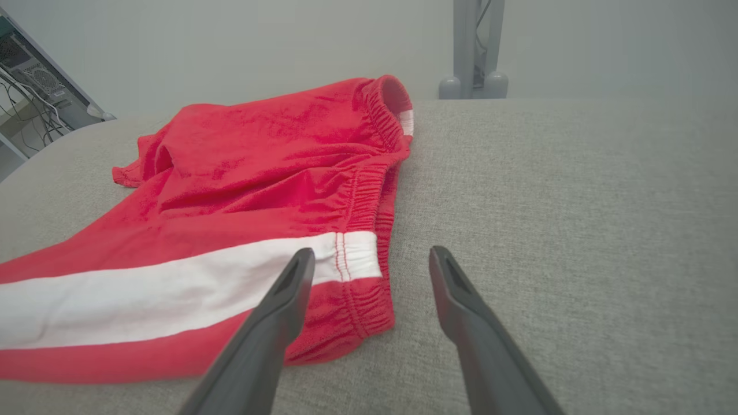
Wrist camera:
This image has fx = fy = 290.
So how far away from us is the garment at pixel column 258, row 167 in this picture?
Maybe 7.5 in.
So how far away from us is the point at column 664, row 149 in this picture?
Maybe 6.9 in.
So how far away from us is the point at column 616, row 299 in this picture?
Maybe 4.7 in.
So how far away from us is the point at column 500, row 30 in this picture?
Maybe 16.9 in.
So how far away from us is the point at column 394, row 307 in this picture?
Maybe 5.3 in.
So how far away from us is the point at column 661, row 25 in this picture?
Maybe 14.1 in.
